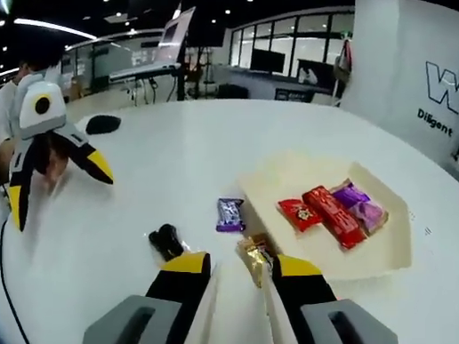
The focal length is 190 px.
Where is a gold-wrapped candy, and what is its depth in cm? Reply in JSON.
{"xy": [253, 252], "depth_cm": 14.6}
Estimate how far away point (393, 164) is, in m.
0.36
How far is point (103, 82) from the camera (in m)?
3.73
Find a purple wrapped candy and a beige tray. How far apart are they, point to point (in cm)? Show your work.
Purple wrapped candy: at (229, 213), depth ~ 18.1 cm
Beige tray: at (387, 255), depth ~ 13.2 cm
Gap across the image ~ 16.6 cm
Depth gap = 18.1 - 13.2 = 4.9 cm
Distance = sqrt(gap across the image**2 + depth gap**2) = sqrt(16.6**2 + 4.9**2) = 17.3 cm
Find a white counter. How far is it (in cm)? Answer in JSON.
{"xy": [165, 153], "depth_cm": 28.9}
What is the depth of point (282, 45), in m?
3.87
